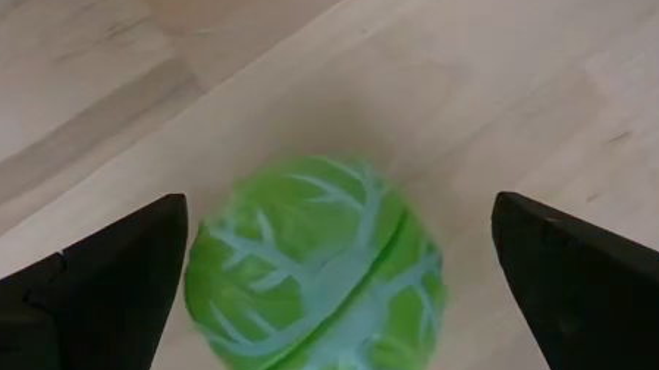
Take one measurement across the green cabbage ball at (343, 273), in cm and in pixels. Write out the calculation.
Real span ≈ 4.6 cm
Edges: (187, 273), (441, 273)
Span in pixels = 441 - 187 = 254 px
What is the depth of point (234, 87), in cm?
11.4
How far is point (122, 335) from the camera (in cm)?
7.4
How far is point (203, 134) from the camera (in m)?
0.114
